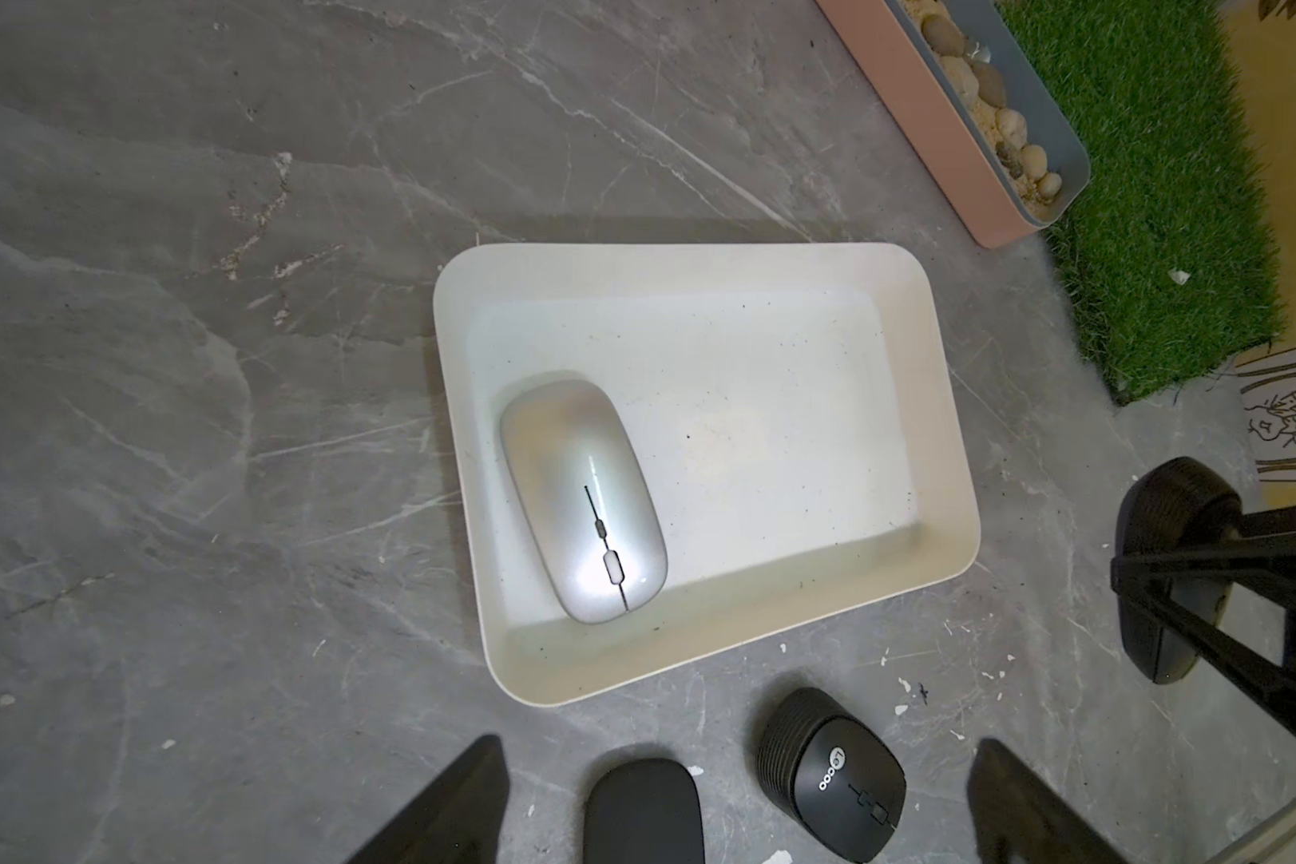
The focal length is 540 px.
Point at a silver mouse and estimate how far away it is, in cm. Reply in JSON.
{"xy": [580, 497], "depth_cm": 24.9}
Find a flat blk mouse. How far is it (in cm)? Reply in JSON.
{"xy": [644, 856], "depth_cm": 24.4}
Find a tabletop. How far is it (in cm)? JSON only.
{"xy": [168, 417], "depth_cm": 21.7}
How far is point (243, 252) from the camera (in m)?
0.234
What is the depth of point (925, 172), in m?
0.398
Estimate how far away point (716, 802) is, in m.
0.279
